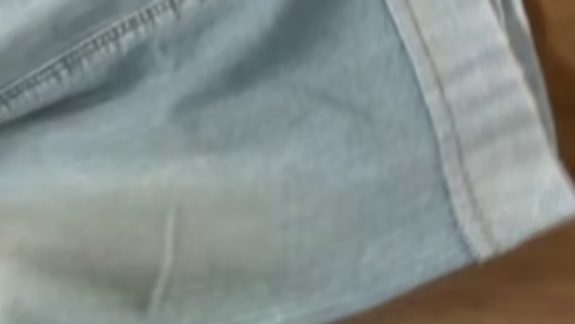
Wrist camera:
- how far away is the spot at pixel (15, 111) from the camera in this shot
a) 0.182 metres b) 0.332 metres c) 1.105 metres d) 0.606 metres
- b
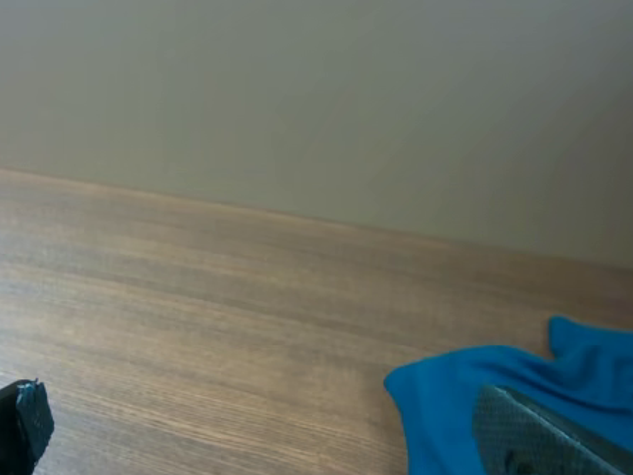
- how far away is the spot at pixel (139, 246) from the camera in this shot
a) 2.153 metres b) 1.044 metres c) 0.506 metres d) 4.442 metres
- c
